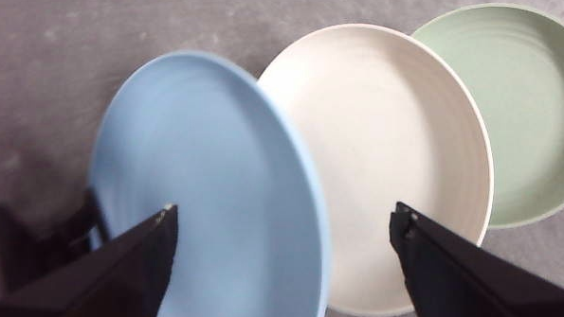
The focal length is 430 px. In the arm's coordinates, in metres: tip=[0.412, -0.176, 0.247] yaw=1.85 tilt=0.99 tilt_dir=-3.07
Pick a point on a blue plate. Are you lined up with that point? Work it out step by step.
Blue plate: pixel (212, 216)
Where the gripper would land if it went straight down: (217, 306)
Gap right in the image ≈ -0.010 m
Gap up in the image ≈ 0.042 m
Image right, in the arm's axes = (cos(yaw), sin(yaw)) = (cos(1.85), sin(1.85)) = (-0.276, 0.961)
Image up, in the arm's axes = (-sin(yaw), cos(yaw)) = (-0.961, -0.276)
Move = gap right * image right + gap up * image up = -0.010 * (-0.276, 0.961) + 0.042 * (-0.961, -0.276) = (-0.038, -0.021) m
Goal = tip + move = (0.412, -0.176) + (-0.038, -0.021) = (0.374, -0.197) m
Distance to move = sqrt((-0.038)^2 + (-0.021)^2) = 0.043 m
Lined up (within 0.02 m)? 0.043 >= 0.02, so no
